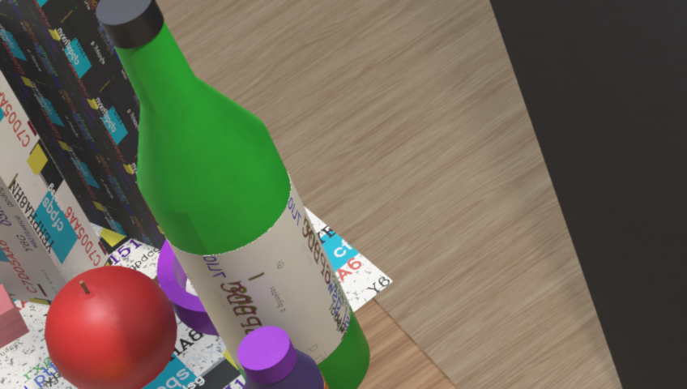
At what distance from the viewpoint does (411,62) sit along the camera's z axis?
2784 millimetres

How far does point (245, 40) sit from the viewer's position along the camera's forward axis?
9.583 feet

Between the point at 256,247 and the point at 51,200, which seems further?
the point at 51,200

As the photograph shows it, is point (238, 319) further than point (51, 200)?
No

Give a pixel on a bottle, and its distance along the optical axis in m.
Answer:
(230,204), 1.093 m

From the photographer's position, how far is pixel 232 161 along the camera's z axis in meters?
1.087

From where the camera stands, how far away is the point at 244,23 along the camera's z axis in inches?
115.99

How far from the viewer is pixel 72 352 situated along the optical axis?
1230 millimetres

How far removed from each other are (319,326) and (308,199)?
4.895ft

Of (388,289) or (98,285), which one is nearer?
(98,285)

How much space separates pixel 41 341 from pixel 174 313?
0.373 feet

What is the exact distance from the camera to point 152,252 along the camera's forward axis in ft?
4.439

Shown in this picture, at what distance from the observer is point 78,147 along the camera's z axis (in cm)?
130.6

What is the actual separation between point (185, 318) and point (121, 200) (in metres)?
0.095

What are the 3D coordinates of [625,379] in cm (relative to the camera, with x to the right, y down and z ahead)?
(29.7, 19.5, 219.4)

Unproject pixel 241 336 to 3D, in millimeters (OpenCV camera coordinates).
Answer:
(-58, 80, 1171)

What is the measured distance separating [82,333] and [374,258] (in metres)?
1.350

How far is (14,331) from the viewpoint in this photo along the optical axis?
1.332 metres
